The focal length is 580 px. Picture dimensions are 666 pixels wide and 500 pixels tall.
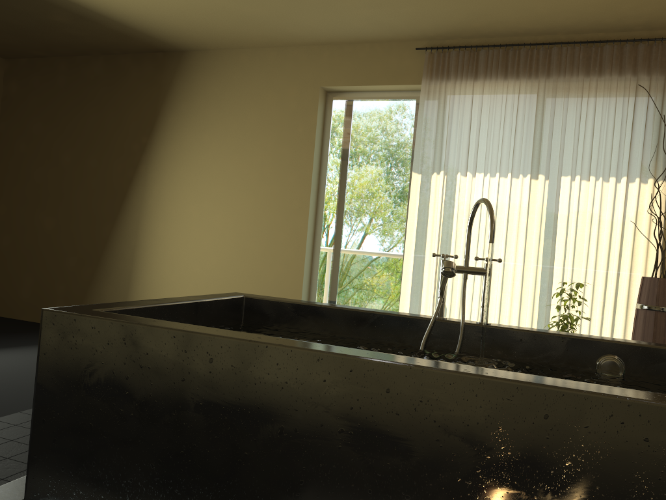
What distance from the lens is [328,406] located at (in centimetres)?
129

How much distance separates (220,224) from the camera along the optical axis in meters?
5.06

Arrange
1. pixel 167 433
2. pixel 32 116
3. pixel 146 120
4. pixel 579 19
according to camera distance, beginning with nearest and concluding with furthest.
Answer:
pixel 167 433
pixel 579 19
pixel 146 120
pixel 32 116

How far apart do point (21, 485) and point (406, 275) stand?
9.86 ft

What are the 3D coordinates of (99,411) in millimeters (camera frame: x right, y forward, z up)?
(-606, 1499, -443)

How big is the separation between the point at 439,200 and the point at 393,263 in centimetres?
66

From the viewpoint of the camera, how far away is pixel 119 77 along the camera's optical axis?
18.1ft

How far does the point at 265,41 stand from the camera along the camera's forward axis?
4824 millimetres

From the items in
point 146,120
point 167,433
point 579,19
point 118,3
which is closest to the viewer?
point 167,433

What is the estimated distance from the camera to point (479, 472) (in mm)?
1169

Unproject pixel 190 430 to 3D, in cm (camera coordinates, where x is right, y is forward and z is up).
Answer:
(-35, 140, -46)

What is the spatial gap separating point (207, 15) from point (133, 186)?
5.96ft

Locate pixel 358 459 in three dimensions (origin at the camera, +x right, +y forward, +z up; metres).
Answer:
(0.05, 1.26, -0.48)

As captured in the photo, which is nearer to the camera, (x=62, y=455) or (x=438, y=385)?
(x=438, y=385)

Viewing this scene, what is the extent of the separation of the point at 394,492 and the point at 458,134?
3.50m

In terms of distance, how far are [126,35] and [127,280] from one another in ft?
7.16

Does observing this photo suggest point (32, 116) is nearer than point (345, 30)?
No

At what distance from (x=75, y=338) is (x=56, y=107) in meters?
4.97

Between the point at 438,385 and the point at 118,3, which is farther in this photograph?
the point at 118,3

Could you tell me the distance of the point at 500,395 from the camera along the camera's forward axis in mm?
1161

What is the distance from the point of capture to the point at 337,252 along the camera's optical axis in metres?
4.86

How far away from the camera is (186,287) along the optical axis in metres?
5.15

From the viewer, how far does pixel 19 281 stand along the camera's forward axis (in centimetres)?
583
